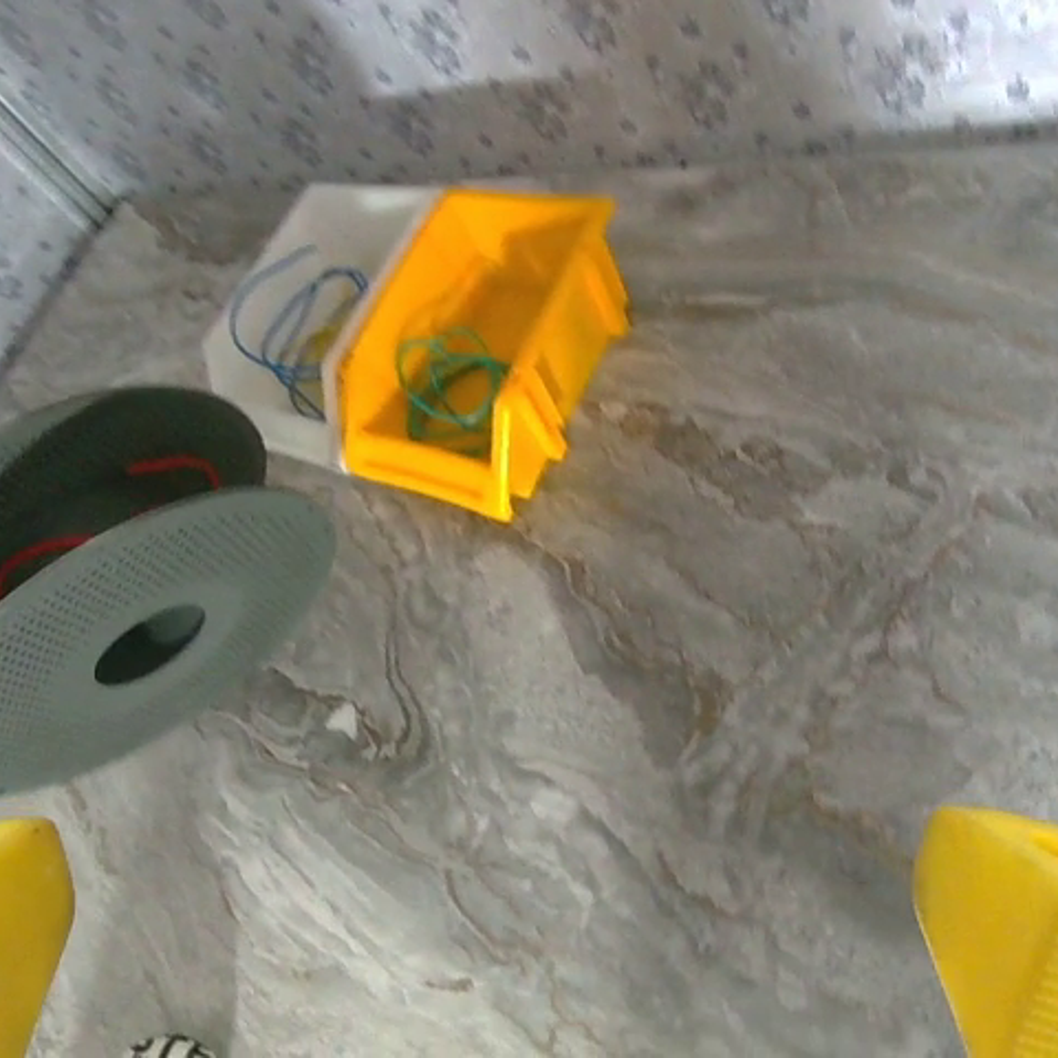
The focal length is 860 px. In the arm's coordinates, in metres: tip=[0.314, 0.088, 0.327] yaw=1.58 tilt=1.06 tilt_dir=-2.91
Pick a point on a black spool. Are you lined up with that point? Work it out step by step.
Black spool: pixel (109, 596)
Where the gripper would land if it went straight down: (798, 1014)
Error right in the image ≈ -0.207 m
Error up in the image ≈ 0.139 m
Image right, in the arm's axes = (cos(yaw), sin(yaw)) = (cos(1.58), sin(1.58)) = (-0.009, 1.000)
Image up, in the arm's axes = (-sin(yaw), cos(yaw)) = (-1.000, -0.009)
Move = error right × image right + error up × image up = -0.207 × (-0.009, 1.000) + 0.139 × (-1.000, -0.009) = (-0.137, -0.208) m
Goal = tip + move = (0.314, 0.088) + (-0.137, -0.208) = (0.177, -0.120) m
Distance to move = √((-0.137)² + (-0.208)²) = 0.249 m
Lined up (within 0.02 m)? 0.249 ≥ 0.02, so no
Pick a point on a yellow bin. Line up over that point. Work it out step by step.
Yellow bin: pixel (527, 441)
Where the gripper would land if it went straight down: (798, 1014)
Error right in the image ≈ -0.081 m
Error up in the image ≈ 0.274 m
Image right, in the arm's axes = (cos(yaw), sin(yaw)) = (cos(1.58), sin(1.58)) = (-0.009, 1.000)
Image up, in the arm's axes = (-sin(yaw), cos(yaw)) = (-1.000, -0.009)
Move = error right × image right + error up × image up = -0.081 × (-0.009, 1.000) + 0.274 × (-1.000, -0.009) = (-0.273, -0.083) m
Goal = tip + move = (0.314, 0.088) + (-0.273, -0.083) = (0.041, 0.005) m
Distance to move = √((-0.273)² + (-0.083)²) = 0.285 m
Lined up already (within 0.02 m)? 0.285 ≥ 0.02, so no
